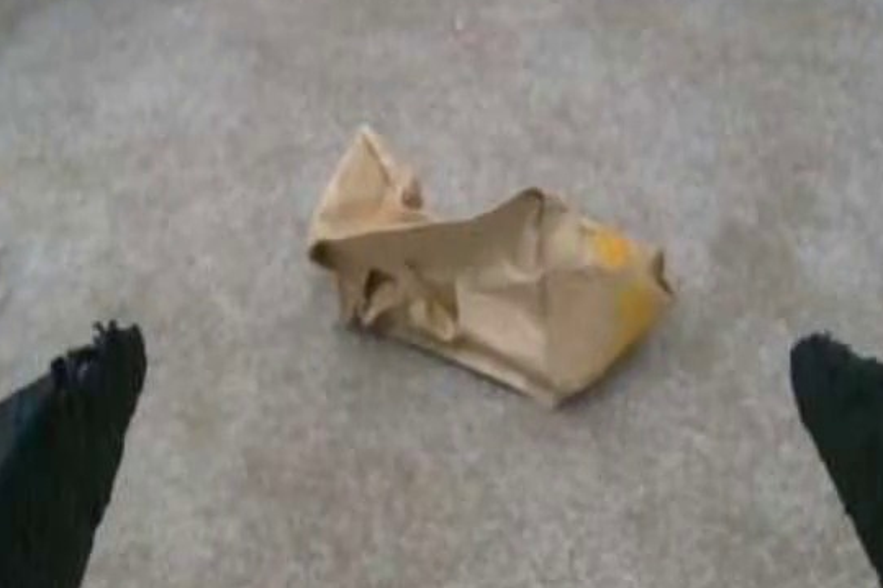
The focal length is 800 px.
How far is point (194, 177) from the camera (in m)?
0.575
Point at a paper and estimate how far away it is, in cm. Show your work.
Location: (487, 277)
Edge pixels: (318, 206), (644, 337)
Apparent size = √((644 − 318)² + (337 − 206)²) = 351 px
Real size ≈ 18.5 cm
Depth = focal length × real size / apparent size = 800 × 18.5 / 351 = 42.2 cm
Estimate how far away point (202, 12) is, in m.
0.738
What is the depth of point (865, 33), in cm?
55.3
